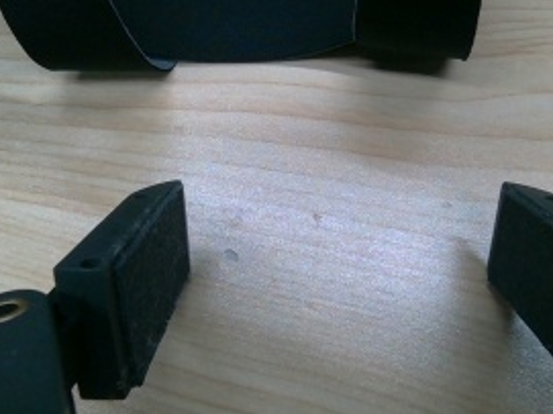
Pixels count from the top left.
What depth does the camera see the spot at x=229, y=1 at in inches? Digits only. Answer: 5.3
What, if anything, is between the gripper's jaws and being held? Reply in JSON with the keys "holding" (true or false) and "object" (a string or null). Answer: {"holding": false, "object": null}
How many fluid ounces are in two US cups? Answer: Two US cups equal 16 US fluid ounces.
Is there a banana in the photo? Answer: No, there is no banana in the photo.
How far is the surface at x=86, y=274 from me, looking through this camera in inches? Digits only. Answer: 2.4
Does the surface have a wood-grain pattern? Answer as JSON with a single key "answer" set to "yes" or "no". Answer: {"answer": "yes"}
